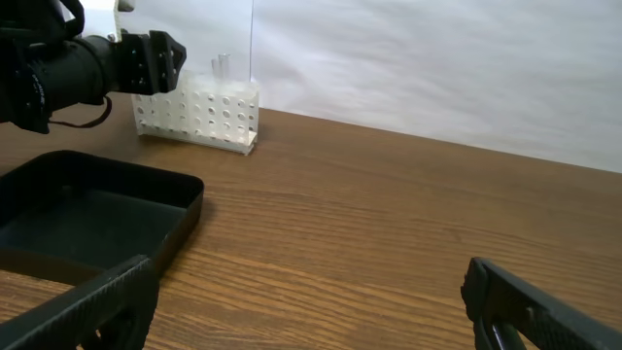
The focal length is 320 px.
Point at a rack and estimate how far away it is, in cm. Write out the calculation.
Pixel: (199, 114)
Opposite edges: (137, 95), (258, 119)
Size in pixels = √((258 − 137)² + (119 − 95)²) = 123 px
Real size ≈ 18.0 cm
Distance from the camera = focal length × real size / size in pixels = 320 × 18.0 / 123 = 46.8 cm
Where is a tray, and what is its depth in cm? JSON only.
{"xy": [92, 208], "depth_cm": 34.8}
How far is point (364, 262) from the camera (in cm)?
33.9
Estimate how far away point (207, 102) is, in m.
0.456
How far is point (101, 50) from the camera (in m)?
0.329
